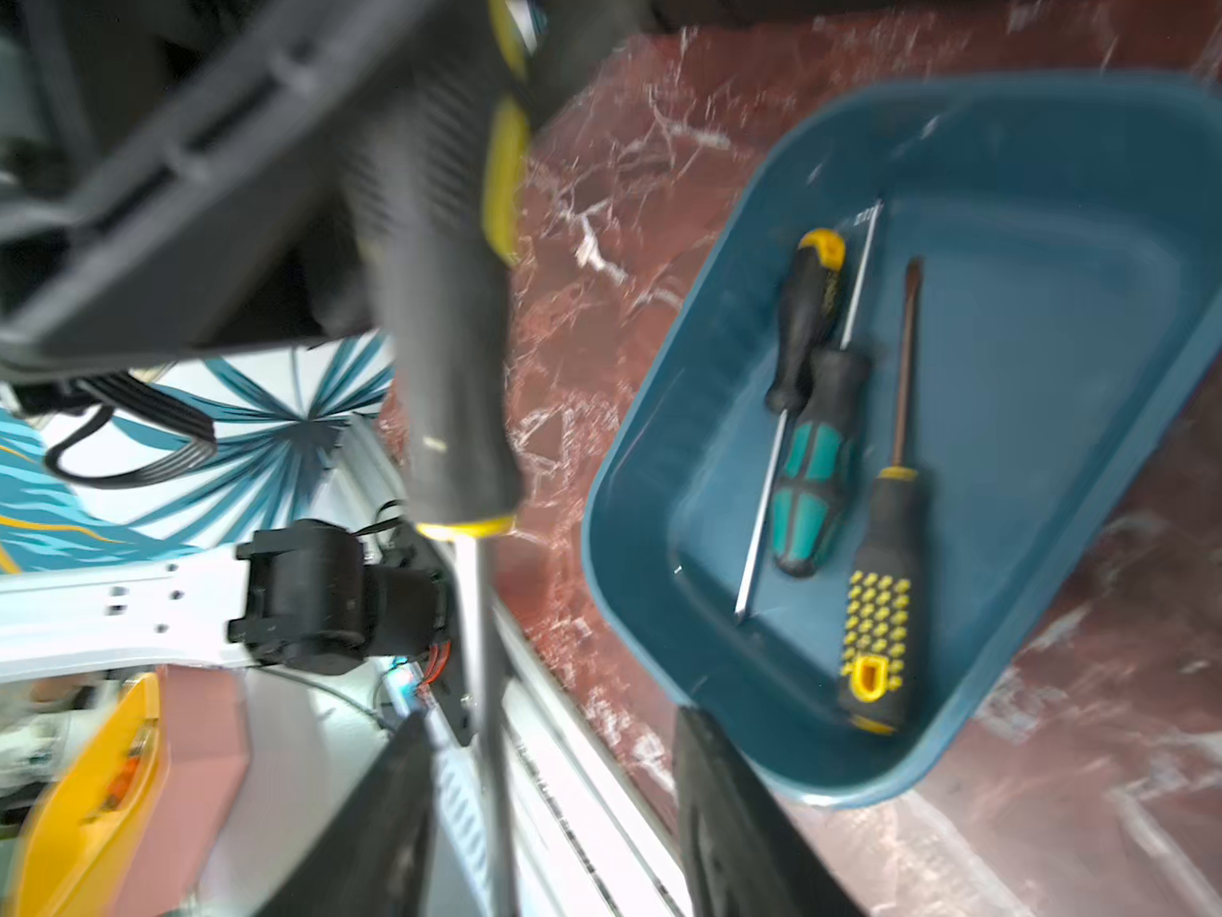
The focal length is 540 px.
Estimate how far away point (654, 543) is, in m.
0.292
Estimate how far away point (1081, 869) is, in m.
0.177
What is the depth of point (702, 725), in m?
0.086
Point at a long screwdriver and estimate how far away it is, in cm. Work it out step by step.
Position in the image: (879, 671)
Edge pixels: (874, 733), (915, 258)
Size in pixels = sqrt((915 - 874)^2 + (733 - 258)^2) = 477 px
True size: about 19.2 cm
Distance = focal length * true size / size in pixels = 540 * 19.2 / 477 = 21.7 cm
